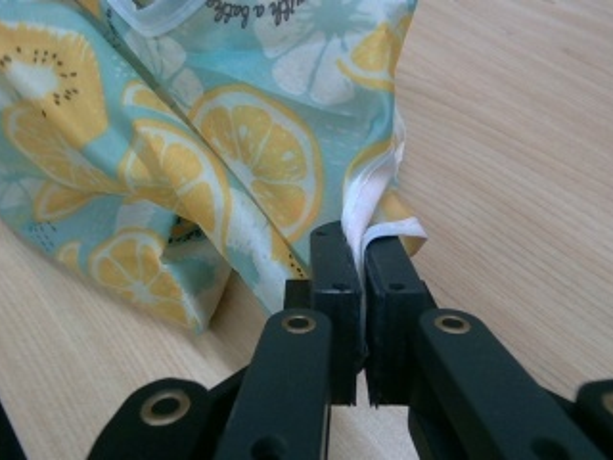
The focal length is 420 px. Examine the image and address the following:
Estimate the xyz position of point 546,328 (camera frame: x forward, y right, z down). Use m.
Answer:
(0.163, 0.096, 0.039)

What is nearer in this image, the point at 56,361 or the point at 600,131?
the point at 56,361

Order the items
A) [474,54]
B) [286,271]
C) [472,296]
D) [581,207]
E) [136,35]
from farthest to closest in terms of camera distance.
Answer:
[474,54]
[581,207]
[472,296]
[136,35]
[286,271]

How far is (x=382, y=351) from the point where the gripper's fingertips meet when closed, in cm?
3.8

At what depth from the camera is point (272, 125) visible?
124 millimetres

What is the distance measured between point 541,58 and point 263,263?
9.96 inches

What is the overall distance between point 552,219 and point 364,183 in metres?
0.131

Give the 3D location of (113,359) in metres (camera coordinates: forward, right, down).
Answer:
(0.156, -0.072, 0.048)

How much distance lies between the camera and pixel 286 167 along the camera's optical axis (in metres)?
0.124

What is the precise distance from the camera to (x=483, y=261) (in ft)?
0.592

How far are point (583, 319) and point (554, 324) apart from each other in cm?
1.3

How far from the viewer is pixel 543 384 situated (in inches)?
5.95

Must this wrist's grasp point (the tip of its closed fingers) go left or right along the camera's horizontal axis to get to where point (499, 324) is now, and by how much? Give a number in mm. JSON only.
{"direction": "right", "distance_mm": 66}

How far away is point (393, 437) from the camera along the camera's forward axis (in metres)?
0.140

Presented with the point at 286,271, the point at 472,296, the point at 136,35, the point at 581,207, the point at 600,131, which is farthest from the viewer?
the point at 600,131

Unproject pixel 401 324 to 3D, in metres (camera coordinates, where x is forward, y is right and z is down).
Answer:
(0.077, 0.018, 0.018)

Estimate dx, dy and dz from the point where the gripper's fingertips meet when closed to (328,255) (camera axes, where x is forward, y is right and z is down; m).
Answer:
(-0.021, -0.006, -0.001)

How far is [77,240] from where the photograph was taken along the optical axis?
0.562ft

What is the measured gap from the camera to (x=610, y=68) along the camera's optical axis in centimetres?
26.0

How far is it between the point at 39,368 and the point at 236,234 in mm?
97

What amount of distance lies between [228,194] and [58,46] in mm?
89

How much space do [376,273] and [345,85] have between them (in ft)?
0.183

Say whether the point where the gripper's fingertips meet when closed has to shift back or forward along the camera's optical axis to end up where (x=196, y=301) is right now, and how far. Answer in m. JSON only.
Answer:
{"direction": "forward", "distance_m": 0.040}

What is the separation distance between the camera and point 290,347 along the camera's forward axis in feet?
0.211

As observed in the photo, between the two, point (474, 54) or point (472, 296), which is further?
point (474, 54)

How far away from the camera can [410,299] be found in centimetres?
7.6

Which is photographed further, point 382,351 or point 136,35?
point 136,35
